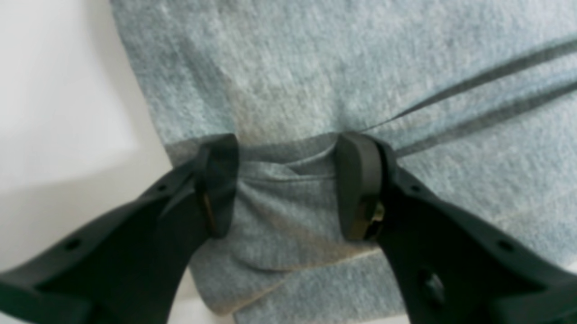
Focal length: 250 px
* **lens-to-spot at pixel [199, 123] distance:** 0.100 meters
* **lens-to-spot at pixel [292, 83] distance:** 0.099 meters
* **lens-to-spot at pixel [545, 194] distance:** 0.110 meters
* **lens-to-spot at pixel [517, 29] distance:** 0.106 meters
